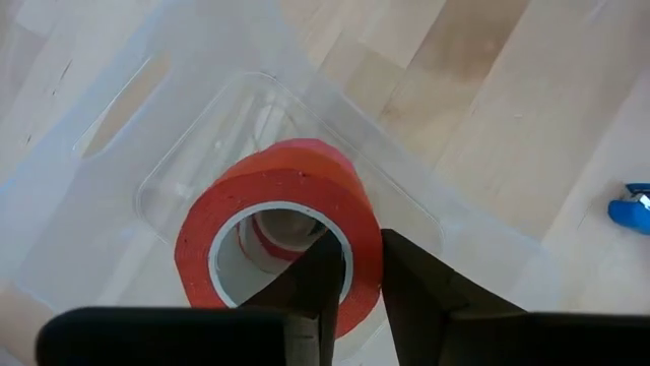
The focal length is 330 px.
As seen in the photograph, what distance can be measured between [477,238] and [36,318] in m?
0.280

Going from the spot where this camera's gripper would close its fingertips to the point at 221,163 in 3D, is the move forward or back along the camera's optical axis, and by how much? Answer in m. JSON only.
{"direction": "forward", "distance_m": 0.090}

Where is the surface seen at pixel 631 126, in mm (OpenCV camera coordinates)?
(209, -41, 224)

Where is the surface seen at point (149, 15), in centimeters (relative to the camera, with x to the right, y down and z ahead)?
(-10.4, -10.0, 19.0)

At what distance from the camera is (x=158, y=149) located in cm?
19.6

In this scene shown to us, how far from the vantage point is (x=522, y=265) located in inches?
8.78

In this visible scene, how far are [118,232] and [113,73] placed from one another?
94 mm

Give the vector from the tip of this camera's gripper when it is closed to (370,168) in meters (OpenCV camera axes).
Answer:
(0.017, -0.031, 0.099)

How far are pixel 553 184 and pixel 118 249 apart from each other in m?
0.283

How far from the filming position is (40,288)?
19.4cm

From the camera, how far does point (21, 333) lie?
195 millimetres

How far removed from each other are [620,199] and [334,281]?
9.84 inches

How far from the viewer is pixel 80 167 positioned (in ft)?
0.630

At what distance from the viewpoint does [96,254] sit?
0.196 m

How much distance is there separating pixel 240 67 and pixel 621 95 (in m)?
0.254

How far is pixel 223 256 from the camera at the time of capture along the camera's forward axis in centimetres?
10.2

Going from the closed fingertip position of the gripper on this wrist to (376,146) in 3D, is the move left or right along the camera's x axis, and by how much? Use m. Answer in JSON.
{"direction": "right", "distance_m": 0.020}

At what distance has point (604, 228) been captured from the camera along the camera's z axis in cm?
22.7

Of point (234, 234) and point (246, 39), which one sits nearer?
point (234, 234)

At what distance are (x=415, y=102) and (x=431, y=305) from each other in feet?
0.550

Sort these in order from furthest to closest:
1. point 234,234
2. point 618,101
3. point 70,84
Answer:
1. point 618,101
2. point 70,84
3. point 234,234

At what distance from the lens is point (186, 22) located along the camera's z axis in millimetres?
192

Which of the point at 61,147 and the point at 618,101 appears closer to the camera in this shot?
the point at 61,147

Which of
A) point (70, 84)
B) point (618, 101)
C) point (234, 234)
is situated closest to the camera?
point (234, 234)

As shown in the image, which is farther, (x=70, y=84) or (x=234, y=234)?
(x=70, y=84)

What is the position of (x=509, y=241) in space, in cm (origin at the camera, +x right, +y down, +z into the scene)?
(12.3, 3.7, 22.1)

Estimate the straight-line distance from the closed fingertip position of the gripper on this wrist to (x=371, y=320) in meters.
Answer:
0.127
